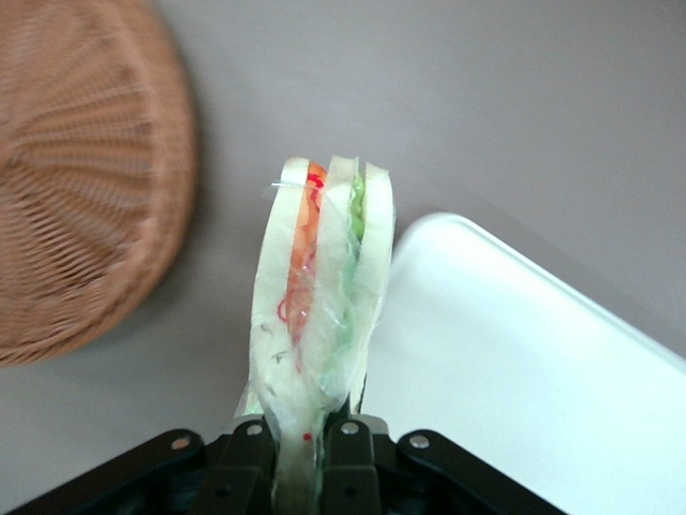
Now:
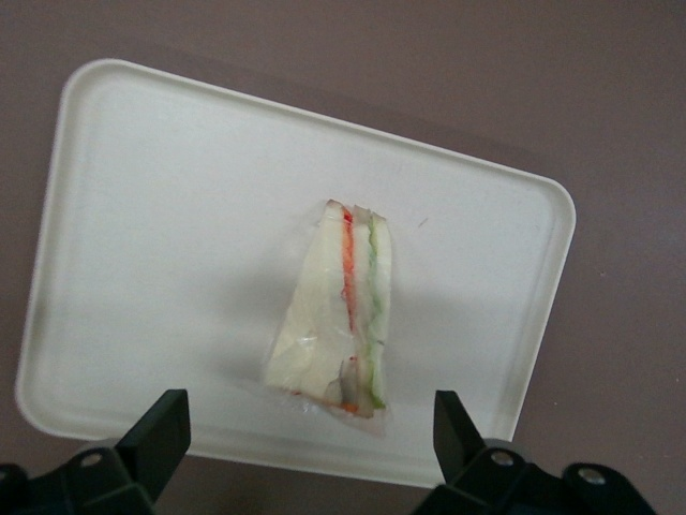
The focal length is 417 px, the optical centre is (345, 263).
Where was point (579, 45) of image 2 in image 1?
out of view
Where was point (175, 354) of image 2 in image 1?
hidden
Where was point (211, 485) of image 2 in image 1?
out of view
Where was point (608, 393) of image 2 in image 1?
out of view
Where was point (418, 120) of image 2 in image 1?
out of view
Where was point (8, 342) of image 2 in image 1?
hidden
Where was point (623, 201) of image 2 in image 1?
out of view
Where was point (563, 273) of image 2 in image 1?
out of view
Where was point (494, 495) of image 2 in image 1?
on the gripper
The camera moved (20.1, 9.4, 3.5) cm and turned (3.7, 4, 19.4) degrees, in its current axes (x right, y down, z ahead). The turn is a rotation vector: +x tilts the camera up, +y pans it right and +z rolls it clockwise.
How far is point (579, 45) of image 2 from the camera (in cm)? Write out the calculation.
Match in image 1: out of view, so can't triangulate
Depth by eye ~ 31.9 cm
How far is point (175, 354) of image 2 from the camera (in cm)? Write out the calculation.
Match in image 1: hidden, so can't triangulate
Depth by eye ~ 30.8 cm
